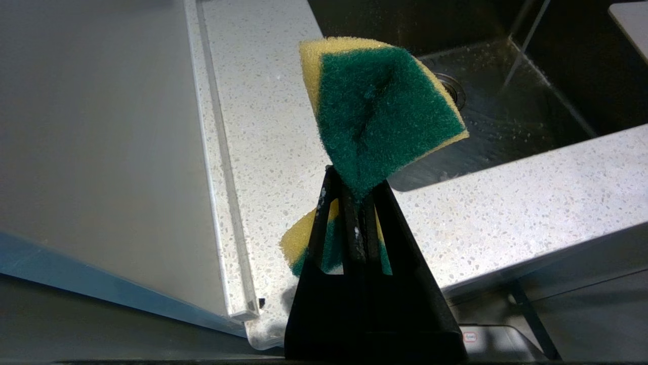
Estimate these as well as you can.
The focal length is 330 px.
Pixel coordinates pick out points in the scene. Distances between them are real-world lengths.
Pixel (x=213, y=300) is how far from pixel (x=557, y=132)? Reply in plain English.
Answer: The real-world distance between pixel (x=557, y=132) and pixel (x=213, y=300) is approximately 71.8 centimetres.
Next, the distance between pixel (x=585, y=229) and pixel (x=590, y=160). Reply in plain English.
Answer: A straight line from pixel (x=585, y=229) to pixel (x=590, y=160) would be 8.7 centimetres long.
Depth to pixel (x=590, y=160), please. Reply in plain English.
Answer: Pixel (x=590, y=160) has a depth from the camera of 35.8 centimetres.
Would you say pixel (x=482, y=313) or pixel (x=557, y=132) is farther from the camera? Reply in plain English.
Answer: Of pixel (x=482, y=313) and pixel (x=557, y=132), the camera is farther from pixel (x=482, y=313).
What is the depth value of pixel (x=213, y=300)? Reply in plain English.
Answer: In camera coordinates, pixel (x=213, y=300) has a depth of 22.5 centimetres.
